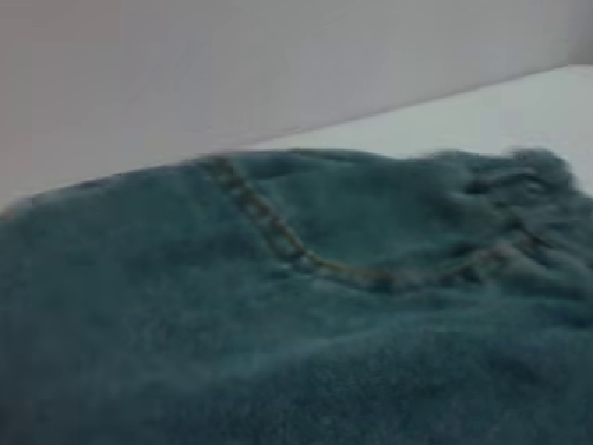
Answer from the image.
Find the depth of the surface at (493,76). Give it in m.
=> 0.690
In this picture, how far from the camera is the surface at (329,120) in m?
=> 0.572
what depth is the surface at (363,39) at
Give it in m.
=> 0.567
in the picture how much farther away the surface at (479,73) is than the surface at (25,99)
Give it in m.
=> 0.259
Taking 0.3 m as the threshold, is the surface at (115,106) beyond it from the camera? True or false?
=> true
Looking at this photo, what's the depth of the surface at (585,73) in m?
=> 0.724
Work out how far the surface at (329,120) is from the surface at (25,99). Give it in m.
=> 0.220
